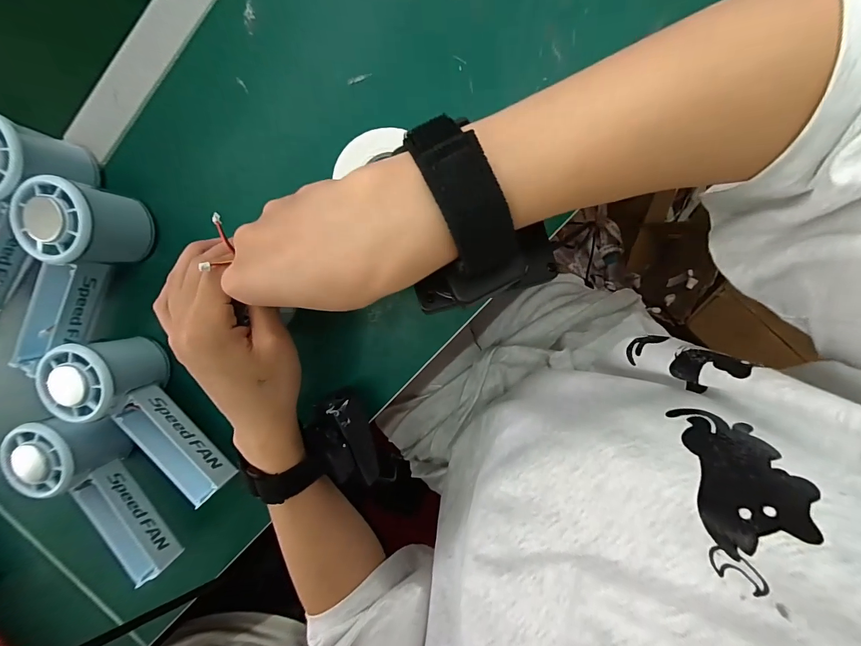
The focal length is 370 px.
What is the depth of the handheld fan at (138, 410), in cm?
28.5
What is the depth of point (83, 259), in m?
0.26
